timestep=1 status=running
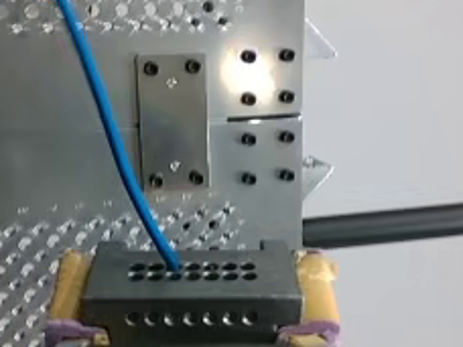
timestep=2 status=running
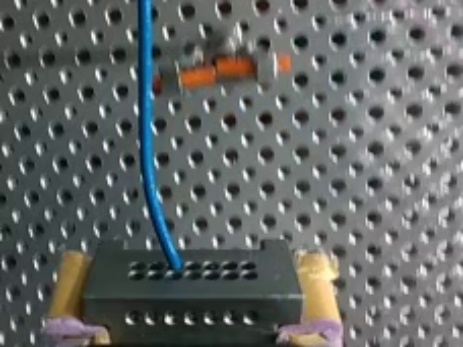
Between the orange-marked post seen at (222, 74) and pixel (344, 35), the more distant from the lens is pixel (344, 35).
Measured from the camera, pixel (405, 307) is 35 centimetres away.
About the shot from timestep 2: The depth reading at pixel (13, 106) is 33 centimetres.
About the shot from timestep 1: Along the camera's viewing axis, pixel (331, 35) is 49 centimetres out.
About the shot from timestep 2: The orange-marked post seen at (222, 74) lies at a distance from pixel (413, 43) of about 17 centimetres.
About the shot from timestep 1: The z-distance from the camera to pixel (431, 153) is 54 centimetres.
